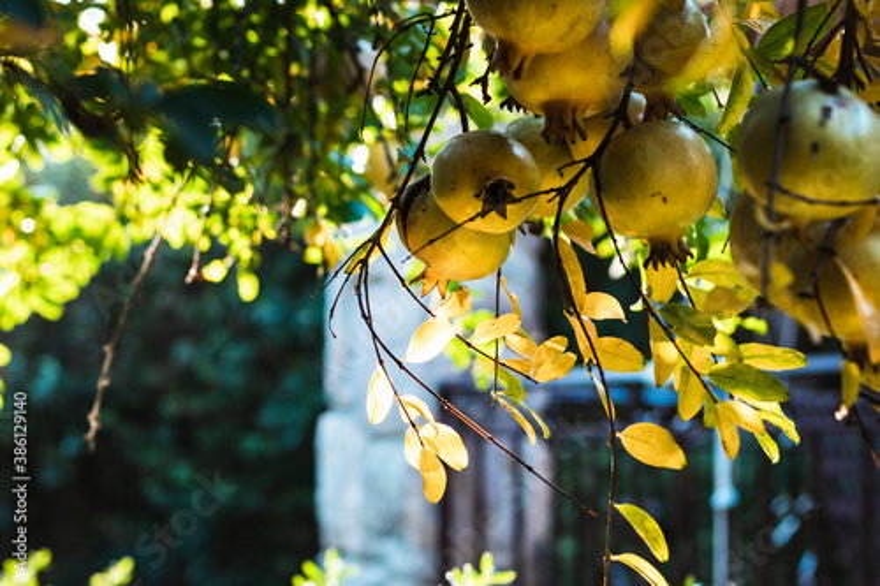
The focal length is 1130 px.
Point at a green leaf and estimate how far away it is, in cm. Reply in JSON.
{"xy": [748, 382], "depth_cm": 70.8}
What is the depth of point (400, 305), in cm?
284.1
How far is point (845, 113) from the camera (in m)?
0.550
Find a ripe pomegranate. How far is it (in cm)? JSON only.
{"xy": [655, 185], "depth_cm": 65.5}
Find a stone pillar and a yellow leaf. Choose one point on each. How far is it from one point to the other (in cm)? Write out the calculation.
Stone pillar: at (375, 454), depth ≈ 295.5 cm
Yellow leaf: at (572, 273), depth ≈ 74.7 cm
Difference across the image ≈ 50.5 cm
Depth difference = 295.5 - 74.7 = 220.8 cm
Total distance = √(difference across the image² + depth difference²) = √(50.5² + 220.8²) = 226.5 cm
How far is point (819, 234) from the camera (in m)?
0.564
